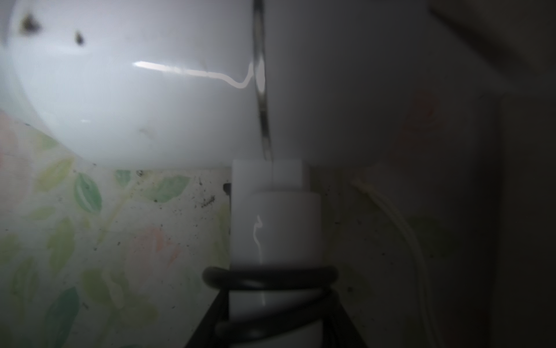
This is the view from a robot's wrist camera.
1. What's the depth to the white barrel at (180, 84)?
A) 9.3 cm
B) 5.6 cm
B
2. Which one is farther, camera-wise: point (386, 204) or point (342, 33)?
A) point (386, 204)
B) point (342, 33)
A
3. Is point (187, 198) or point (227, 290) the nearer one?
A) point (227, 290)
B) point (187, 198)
A
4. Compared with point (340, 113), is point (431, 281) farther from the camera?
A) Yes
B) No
A
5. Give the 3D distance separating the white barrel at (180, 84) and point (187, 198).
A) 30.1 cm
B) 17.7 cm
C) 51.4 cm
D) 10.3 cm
D
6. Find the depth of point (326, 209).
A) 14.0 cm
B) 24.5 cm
A
